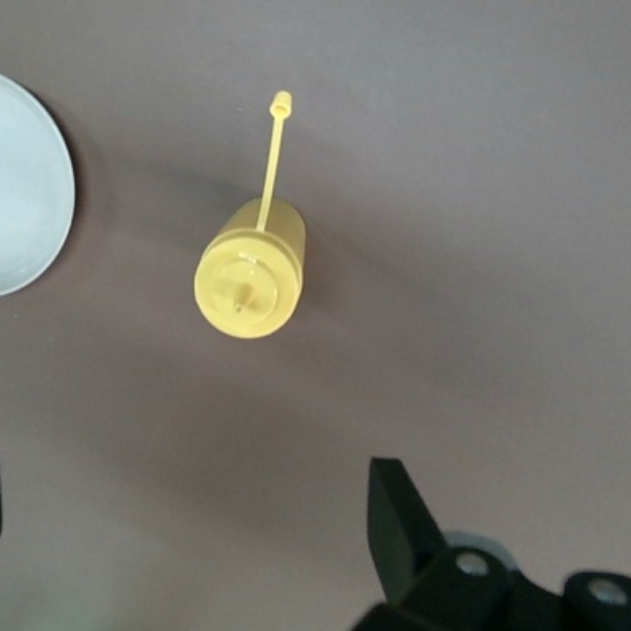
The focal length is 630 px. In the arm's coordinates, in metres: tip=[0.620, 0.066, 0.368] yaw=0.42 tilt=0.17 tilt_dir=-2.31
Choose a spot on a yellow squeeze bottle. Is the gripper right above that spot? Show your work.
Yellow squeeze bottle: pixel (250, 266)
Where the gripper would land: (261, 288)
Error right in the picture ≈ -0.006 m
Error up in the picture ≈ 0.013 m
Picture right, in the arm's axes = (cos(yaw), sin(yaw)) = (cos(0.42), sin(0.42)) = (0.913, 0.408)
Picture up, in the arm's axes = (-sin(yaw), cos(yaw)) = (-0.408, 0.913)
Move = error right * picture right + error up * picture up = -0.006 * (0.913, 0.408) + 0.013 * (-0.408, 0.913) = (-0.011, 0.009) m
Target = tip + move = (0.620, 0.066) + (-0.011, 0.009) = (0.609, 0.075) m
Distance to move = sqrt((-0.011)^2 + 0.009^2) = 0.014 m
Lined up (within 0.02 m)? 0.014 < 0.02, so yes
